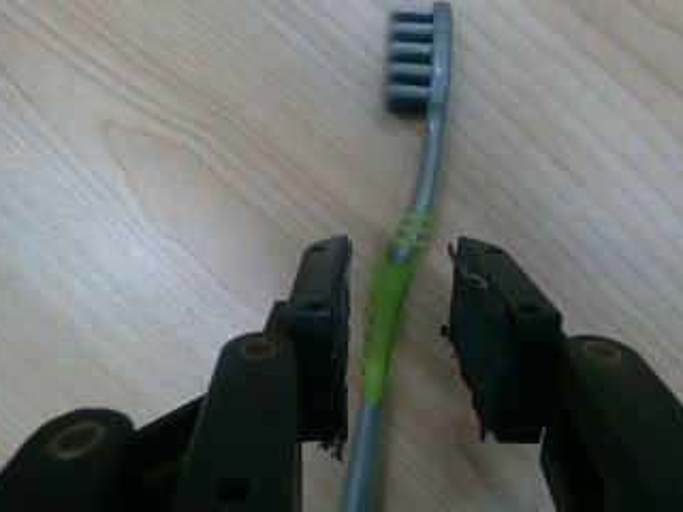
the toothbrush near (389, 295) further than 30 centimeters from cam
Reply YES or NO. NO
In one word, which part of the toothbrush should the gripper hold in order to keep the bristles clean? Handle
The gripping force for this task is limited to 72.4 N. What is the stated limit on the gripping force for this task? The gripping force is limited to 72.4 N.
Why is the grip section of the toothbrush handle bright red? The grip section of the handle is green, not red.
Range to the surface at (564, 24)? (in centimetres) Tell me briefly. 12.8 centimeters from the camera.
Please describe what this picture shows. The picture shows a grey and green toothbrush lying on a pale wood-grain surface between the two open black jaws of a gripper.
